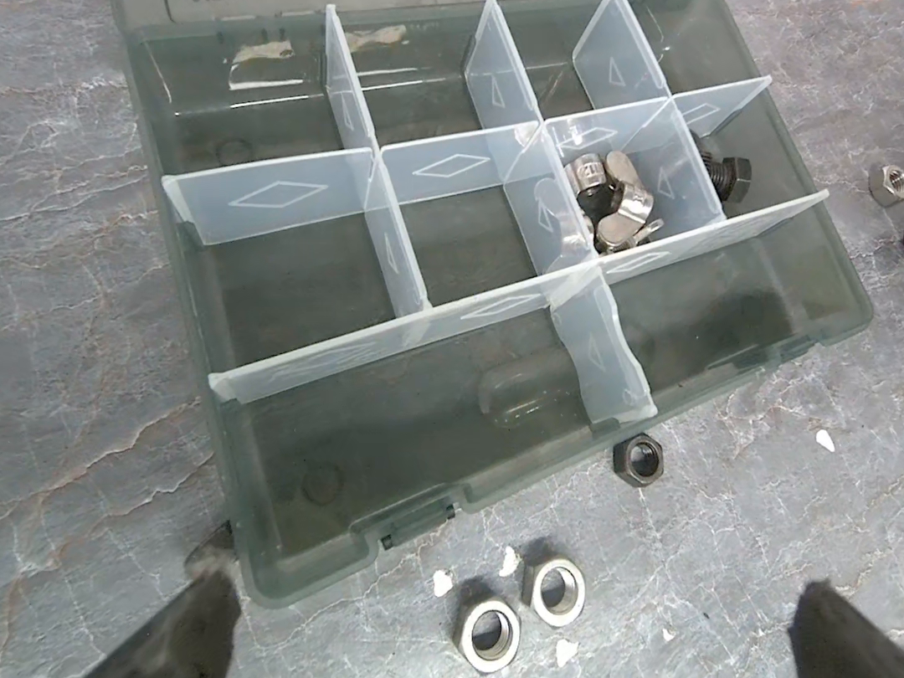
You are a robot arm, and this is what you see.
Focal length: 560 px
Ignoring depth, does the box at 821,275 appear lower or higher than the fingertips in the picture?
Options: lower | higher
higher
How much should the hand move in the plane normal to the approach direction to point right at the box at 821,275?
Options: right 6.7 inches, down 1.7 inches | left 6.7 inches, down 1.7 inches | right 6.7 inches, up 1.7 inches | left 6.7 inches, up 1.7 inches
right 6.7 inches, down 1.7 inches
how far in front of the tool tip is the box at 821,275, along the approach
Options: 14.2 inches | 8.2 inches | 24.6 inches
8.2 inches
